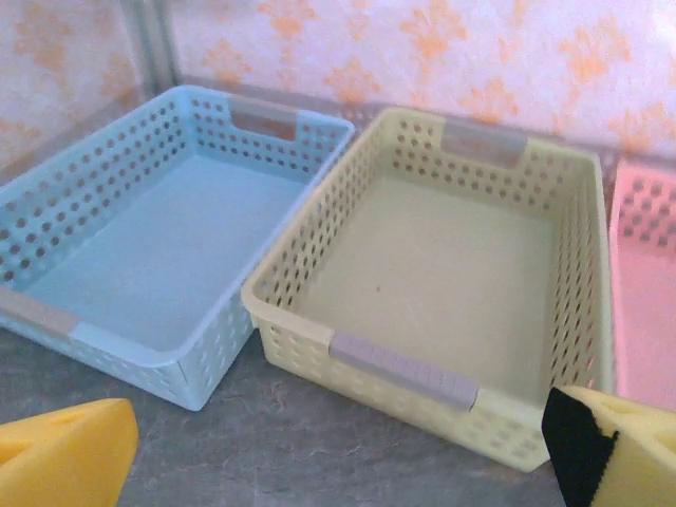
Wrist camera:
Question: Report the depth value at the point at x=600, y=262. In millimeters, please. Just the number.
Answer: 281

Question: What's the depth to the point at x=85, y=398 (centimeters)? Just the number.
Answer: 28.1

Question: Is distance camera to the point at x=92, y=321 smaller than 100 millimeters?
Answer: no

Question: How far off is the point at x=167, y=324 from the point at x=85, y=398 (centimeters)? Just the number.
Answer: 7.3

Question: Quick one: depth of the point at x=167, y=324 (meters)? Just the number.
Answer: 0.324

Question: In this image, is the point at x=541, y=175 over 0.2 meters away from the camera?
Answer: yes

